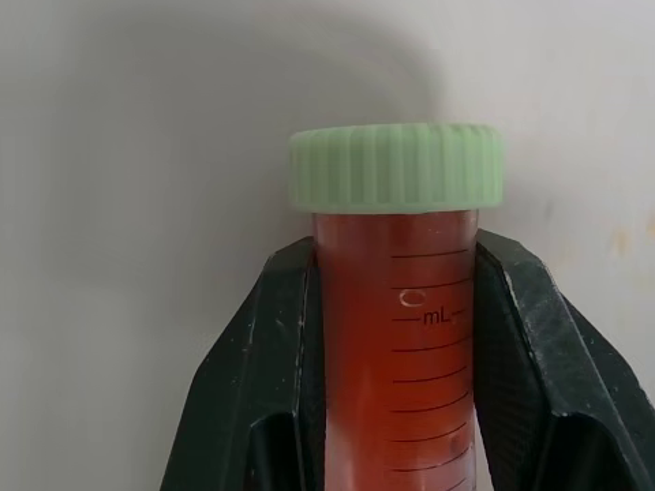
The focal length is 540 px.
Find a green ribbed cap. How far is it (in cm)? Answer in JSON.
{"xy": [371, 168], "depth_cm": 7.7}
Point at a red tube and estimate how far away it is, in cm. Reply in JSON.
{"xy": [396, 270], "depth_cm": 7.9}
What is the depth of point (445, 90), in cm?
10.0
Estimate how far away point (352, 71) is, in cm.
9.8
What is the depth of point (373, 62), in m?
0.10
